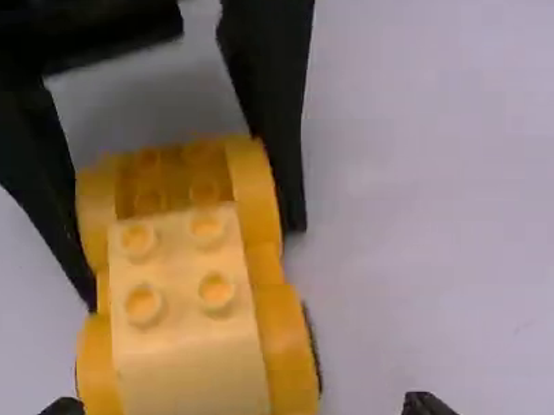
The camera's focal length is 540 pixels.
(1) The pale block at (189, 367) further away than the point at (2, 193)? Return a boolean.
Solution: false
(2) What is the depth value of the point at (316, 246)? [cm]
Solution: 17.5 cm
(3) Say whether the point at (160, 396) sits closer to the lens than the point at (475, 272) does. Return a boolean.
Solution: true
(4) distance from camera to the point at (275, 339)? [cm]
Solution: 12.2 cm
